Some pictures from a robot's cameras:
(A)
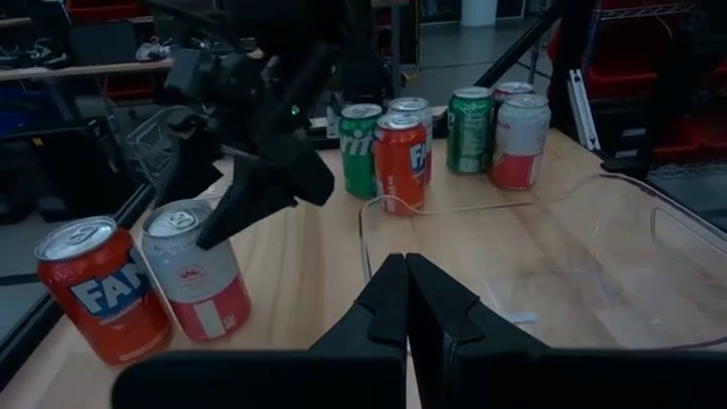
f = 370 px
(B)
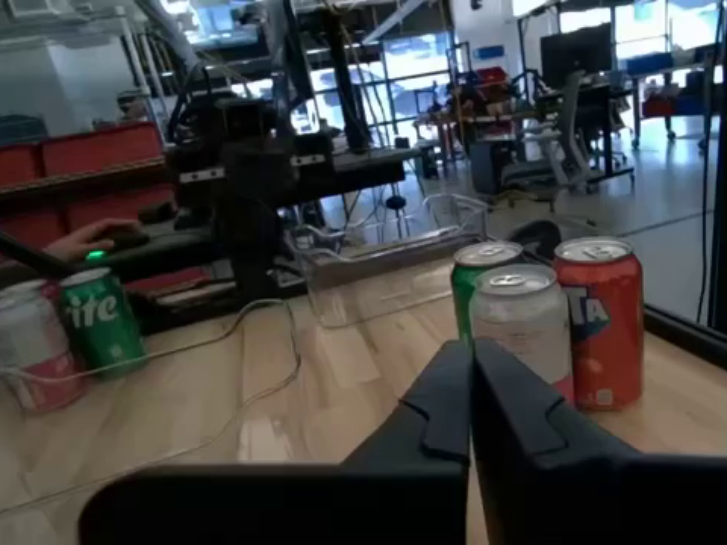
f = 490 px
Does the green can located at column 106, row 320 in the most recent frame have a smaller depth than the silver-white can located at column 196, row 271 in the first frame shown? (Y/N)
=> N
